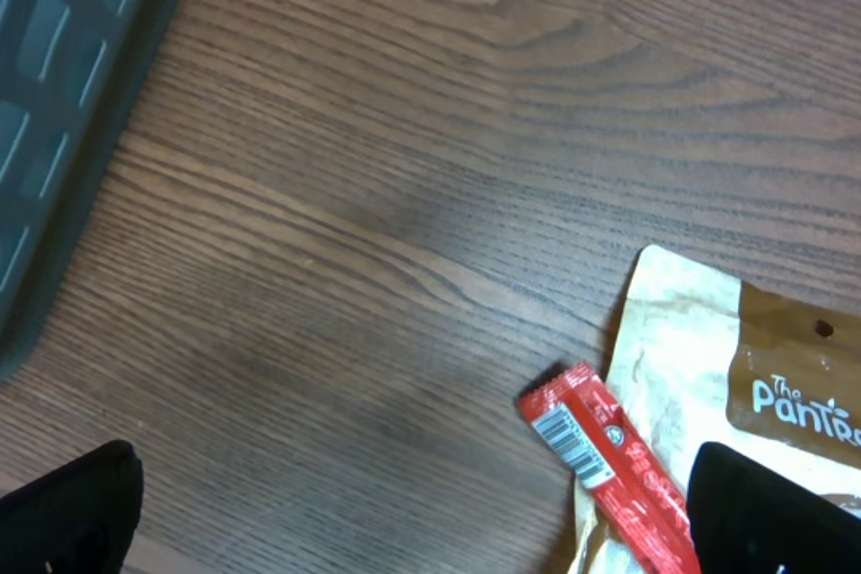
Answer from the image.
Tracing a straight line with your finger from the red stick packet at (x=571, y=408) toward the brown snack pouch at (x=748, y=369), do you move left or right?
right
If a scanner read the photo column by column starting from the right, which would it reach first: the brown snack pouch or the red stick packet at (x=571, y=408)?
the brown snack pouch
